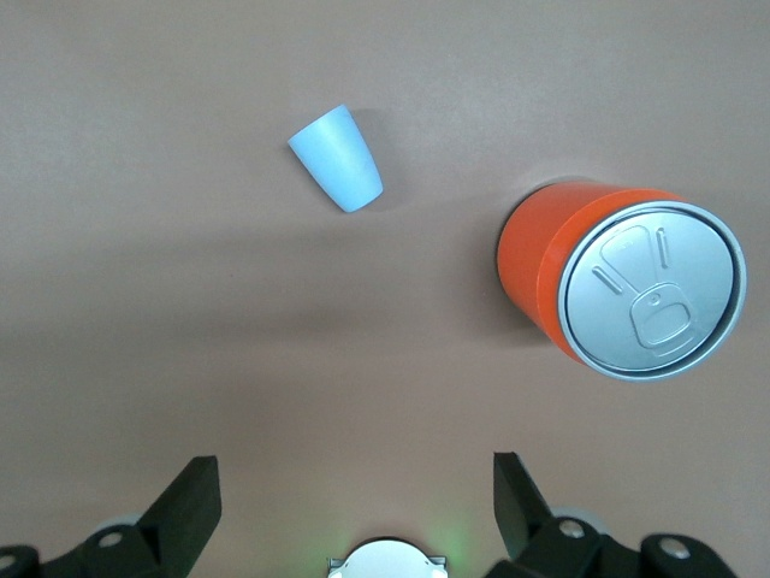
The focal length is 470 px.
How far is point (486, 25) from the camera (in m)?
0.52
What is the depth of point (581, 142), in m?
0.56
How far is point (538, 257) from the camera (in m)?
0.45
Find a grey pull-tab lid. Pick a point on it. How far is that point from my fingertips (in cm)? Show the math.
Where the fingertips would meet: at (357, 460), depth ≈ 16.4 cm
Grey pull-tab lid: at (653, 285), depth ≈ 40.4 cm
Forward = object depth − fingertip depth = 40.4 − 16.4 = 24.0 cm
Right of the fingertips ≈ 24.3 cm
Down from the fingertips ≈ -6.4 cm
Total distance = √(forward² + right² + down²) = √(24.0² + 24.3² + (-6.4)²) = 34.7 cm
